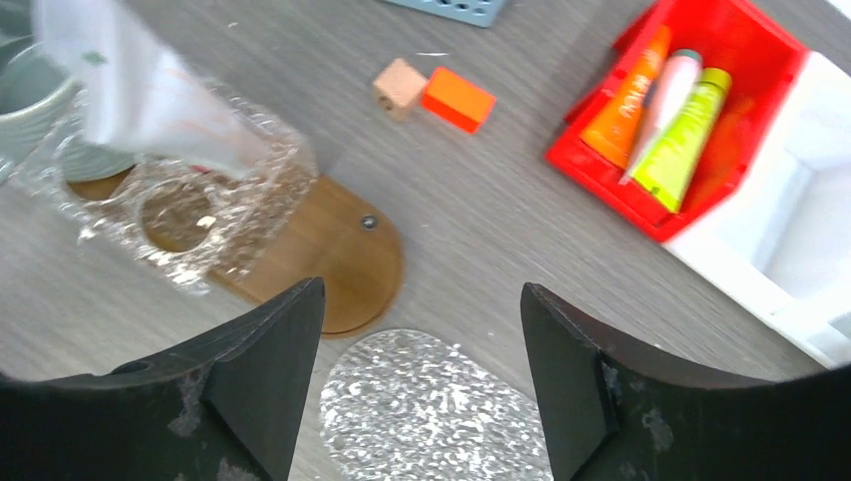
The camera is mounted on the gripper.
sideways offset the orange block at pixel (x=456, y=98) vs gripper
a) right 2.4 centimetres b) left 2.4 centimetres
a
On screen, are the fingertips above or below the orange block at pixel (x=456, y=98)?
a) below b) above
a
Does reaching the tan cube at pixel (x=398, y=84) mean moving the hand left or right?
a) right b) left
b
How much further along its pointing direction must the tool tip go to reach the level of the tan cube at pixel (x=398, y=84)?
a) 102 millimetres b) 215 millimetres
b
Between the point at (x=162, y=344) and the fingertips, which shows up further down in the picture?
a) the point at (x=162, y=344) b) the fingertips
a
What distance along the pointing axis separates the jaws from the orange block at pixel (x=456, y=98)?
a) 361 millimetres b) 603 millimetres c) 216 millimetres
c
